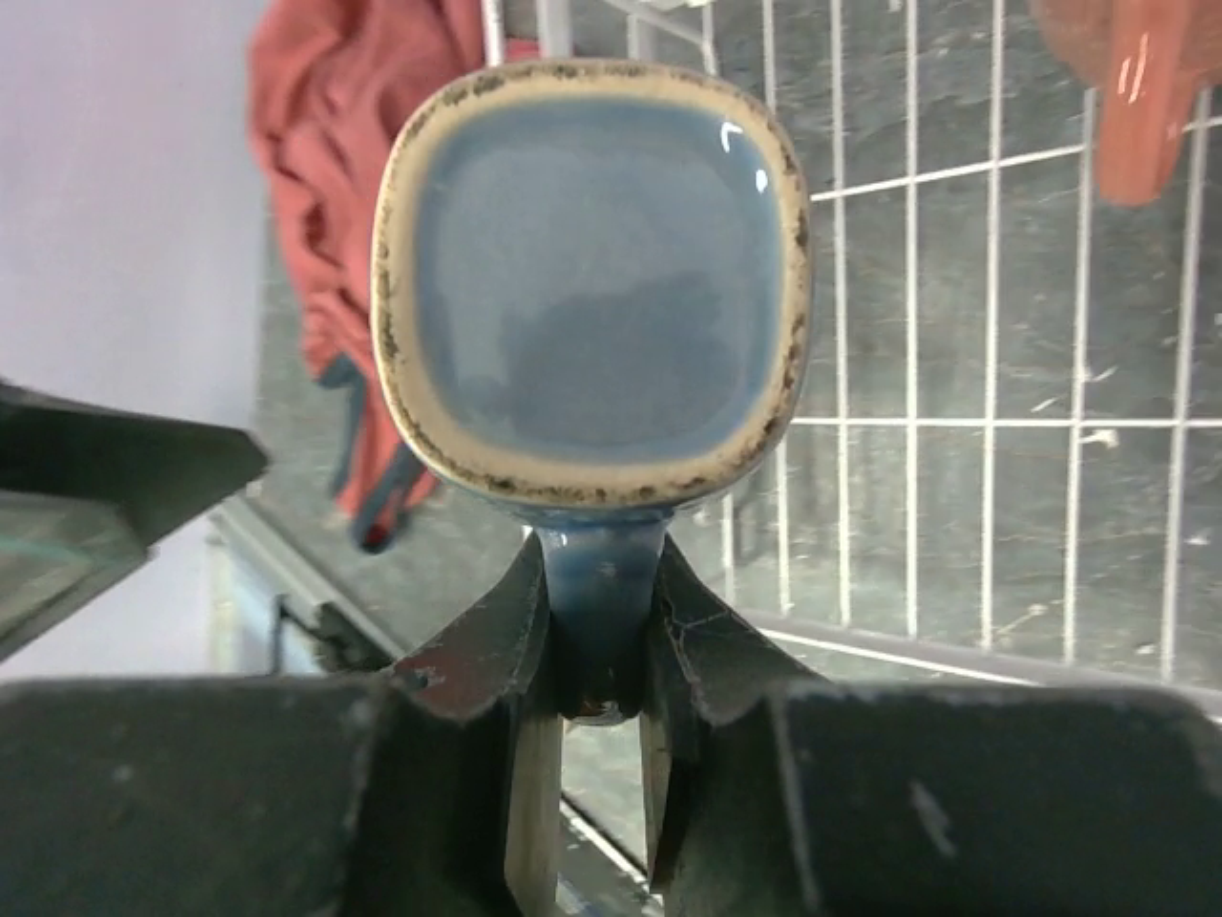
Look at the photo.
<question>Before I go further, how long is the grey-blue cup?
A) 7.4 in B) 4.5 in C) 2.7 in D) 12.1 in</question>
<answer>C)</answer>
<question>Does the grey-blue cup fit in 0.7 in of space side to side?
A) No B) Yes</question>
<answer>A)</answer>
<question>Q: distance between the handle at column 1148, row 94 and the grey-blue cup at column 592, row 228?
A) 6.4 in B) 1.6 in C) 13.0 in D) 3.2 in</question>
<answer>A)</answer>
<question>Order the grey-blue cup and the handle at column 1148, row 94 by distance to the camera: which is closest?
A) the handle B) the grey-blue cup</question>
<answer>B)</answer>
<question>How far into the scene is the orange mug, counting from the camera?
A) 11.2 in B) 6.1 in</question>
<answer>B)</answer>
